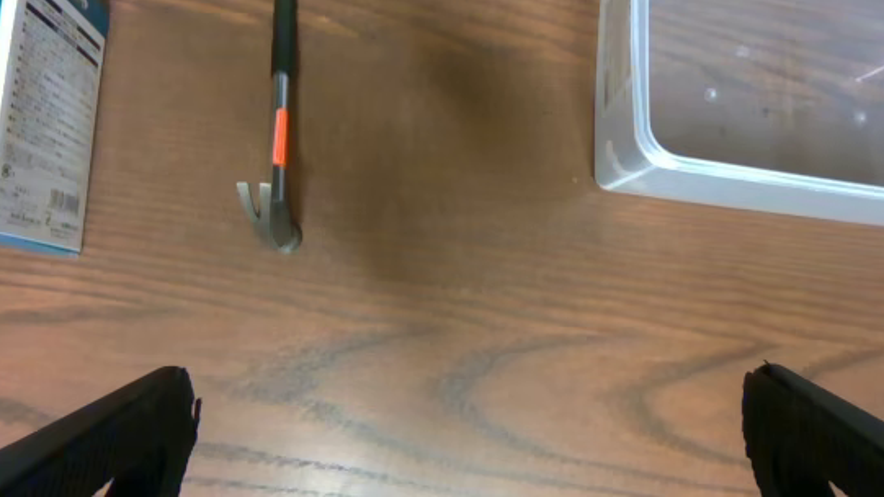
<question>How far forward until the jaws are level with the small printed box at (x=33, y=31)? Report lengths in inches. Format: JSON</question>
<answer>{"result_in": 7.6}</answer>
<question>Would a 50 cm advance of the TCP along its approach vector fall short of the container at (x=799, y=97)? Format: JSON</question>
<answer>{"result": false}</answer>
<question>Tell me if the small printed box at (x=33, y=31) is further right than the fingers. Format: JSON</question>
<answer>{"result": false}</answer>
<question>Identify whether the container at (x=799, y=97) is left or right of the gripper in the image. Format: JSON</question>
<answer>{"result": "right"}</answer>
